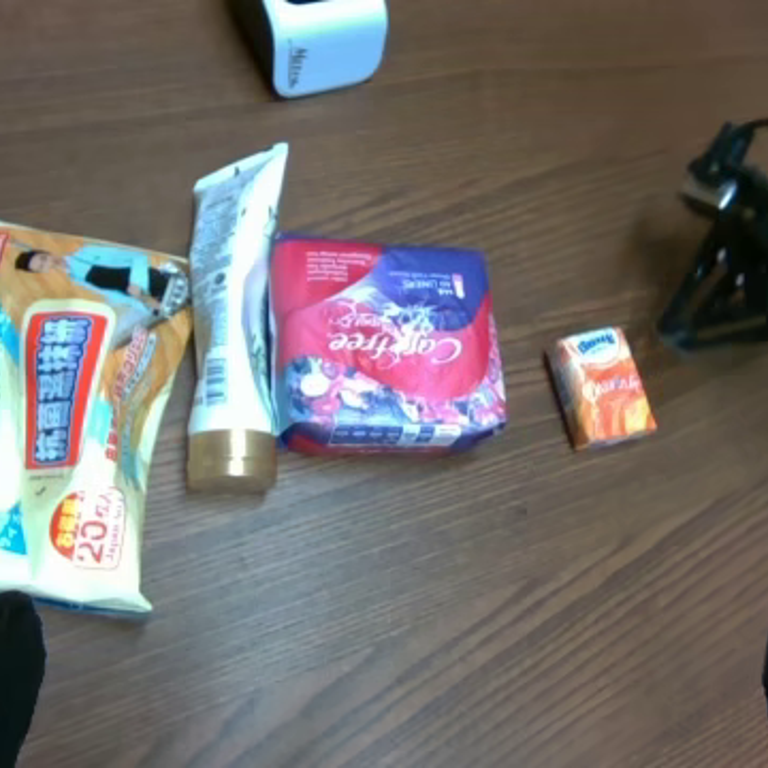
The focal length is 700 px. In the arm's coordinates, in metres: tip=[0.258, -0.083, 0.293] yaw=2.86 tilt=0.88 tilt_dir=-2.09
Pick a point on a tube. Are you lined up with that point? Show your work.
Tube: pixel (231, 436)
Going straight down, the gripper lands at: (234, 659)
Offset right in the picture: about -0.014 m
Offset up in the picture: about 0.107 m
Picture right, in the arm's axes = (cos(yaw), sin(yaw)) = (cos(2.86), sin(2.86)) = (-0.961, 0.278)
Picture up, in the arm's axes = (-sin(yaw), cos(yaw)) = (-0.278, -0.961)
Move = offset right * picture right + offset up * picture up = -0.014 * (-0.961, 0.278) + 0.107 * (-0.278, -0.961) = (-0.016, -0.107) m
New position = tip + move = (0.258, -0.083) + (-0.016, -0.107) = (0.242, -0.190) m
Distance to move = sqrt((-0.016)^2 + (-0.107)^2) = 0.108 m
Lined up (within 0.02 m)? 0.108 >= 0.02, so no
